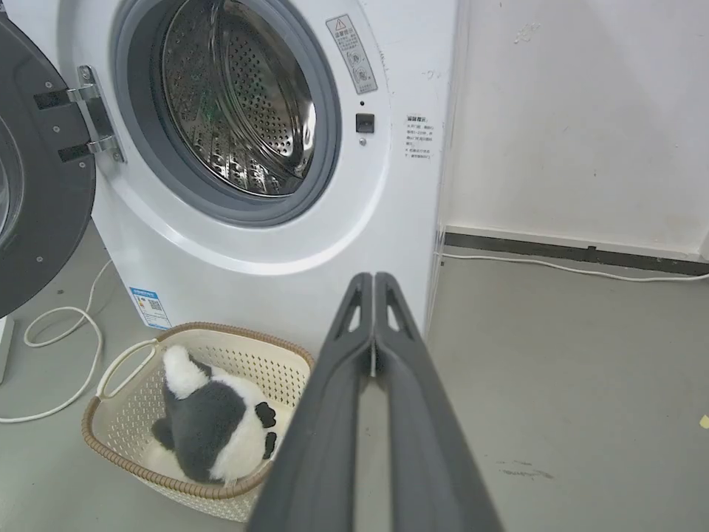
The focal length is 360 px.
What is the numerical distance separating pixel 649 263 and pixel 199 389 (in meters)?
1.104

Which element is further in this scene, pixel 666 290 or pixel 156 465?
pixel 666 290

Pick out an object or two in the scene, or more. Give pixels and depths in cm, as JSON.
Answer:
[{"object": "basket", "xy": [131, 407], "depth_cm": 57.5}]

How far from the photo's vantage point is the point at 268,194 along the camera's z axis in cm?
57.4

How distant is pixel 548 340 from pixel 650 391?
19.6 cm

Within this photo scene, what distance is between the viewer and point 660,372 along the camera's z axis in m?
0.686

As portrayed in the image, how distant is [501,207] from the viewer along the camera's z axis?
97.5 centimetres

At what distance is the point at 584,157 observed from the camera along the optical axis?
84.4 centimetres

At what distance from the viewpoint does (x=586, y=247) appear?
95.8cm

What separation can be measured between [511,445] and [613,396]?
23.5 centimetres

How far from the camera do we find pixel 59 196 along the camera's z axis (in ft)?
1.720

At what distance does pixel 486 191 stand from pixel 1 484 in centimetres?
115.1

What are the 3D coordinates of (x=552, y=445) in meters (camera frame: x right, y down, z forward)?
(0.330, 0.298, 0.590)

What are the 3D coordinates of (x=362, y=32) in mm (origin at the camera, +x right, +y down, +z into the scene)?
(8, -246, 376)

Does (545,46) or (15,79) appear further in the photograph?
(545,46)

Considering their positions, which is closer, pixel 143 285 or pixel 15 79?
pixel 15 79

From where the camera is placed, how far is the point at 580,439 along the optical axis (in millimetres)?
595

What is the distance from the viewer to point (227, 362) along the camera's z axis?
2.177 feet
